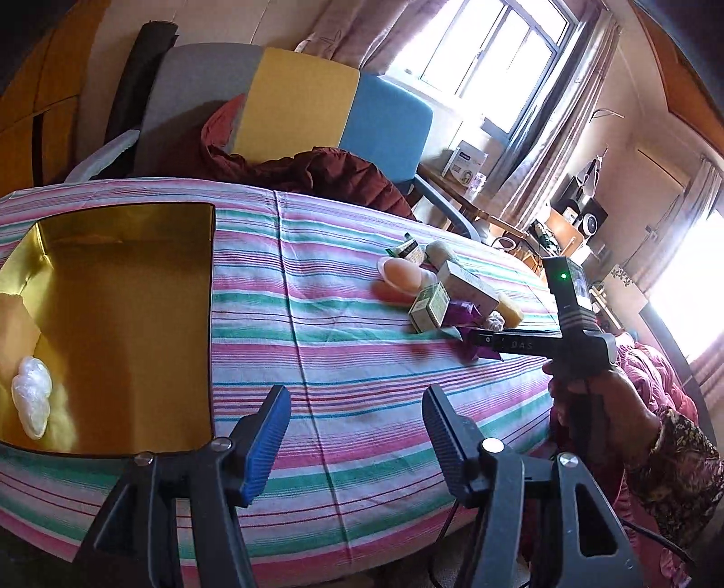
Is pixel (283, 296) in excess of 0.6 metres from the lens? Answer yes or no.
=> no
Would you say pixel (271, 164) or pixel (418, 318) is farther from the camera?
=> Of the pair pixel (271, 164) and pixel (418, 318), the one farther out is pixel (271, 164).
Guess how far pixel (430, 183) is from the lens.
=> The range from the camera to pixel (430, 183) is 1.333 metres.
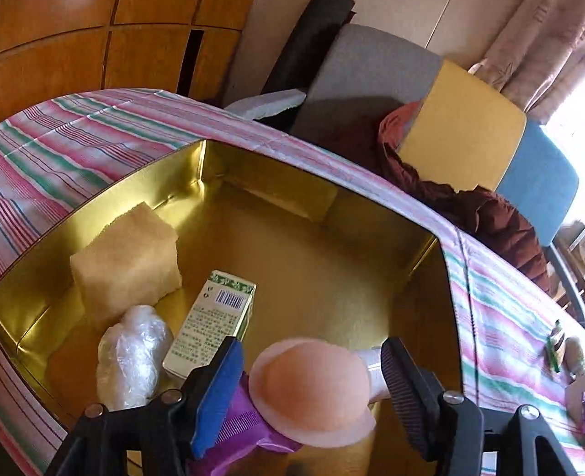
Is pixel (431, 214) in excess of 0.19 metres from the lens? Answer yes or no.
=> yes
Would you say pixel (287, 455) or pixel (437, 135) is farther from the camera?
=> Of the pair pixel (287, 455) and pixel (437, 135), the one farther out is pixel (437, 135).
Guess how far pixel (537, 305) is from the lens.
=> The range from the camera to pixel (537, 305) is 0.358 metres.
